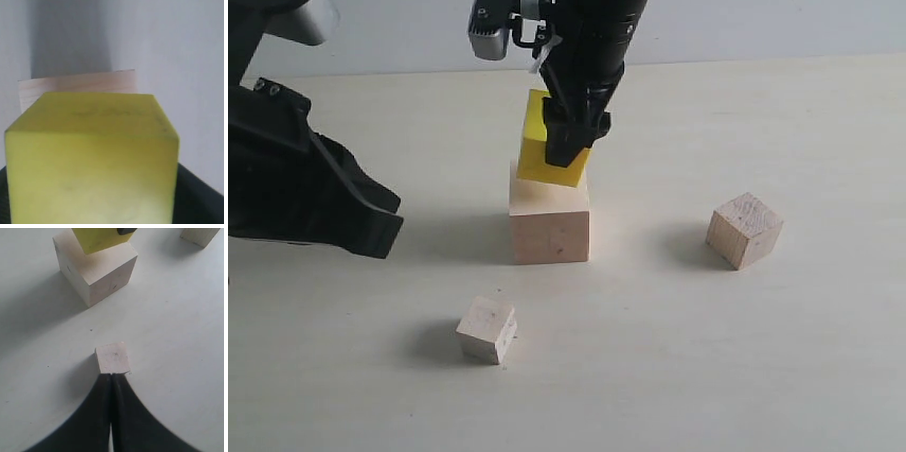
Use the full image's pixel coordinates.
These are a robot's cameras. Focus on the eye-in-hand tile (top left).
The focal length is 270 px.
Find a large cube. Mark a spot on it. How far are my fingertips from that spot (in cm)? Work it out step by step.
Where the fingertips would meet: at (91, 181), depth ≈ 12.0 cm
Large cube: at (91, 172), depth ≈ 8.1 cm
Forward = object depth − fingertip depth = 8.1 − 12.0 = -3.9 cm
Right of the fingertips ≈ 0.0 cm
Down from the fingertips ≈ -1.4 cm
Total distance = √(forward² + right² + down²) = √((-3.9)² + 0.0² + (-1.4)²) = 4.1 cm
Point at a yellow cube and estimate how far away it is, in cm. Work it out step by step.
Pixel: (89, 150)
Edge pixels: (7, 170), (177, 170)
Size in pixels = 177 − 7 = 170 px
Physical size ≈ 5.1 cm
Depth = focal length × physical size ÷ size in pixels = 270 × 5.1 ÷ 170 = 8.1 cm
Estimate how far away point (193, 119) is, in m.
0.278
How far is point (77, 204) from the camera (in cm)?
8.3
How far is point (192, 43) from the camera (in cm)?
27.1
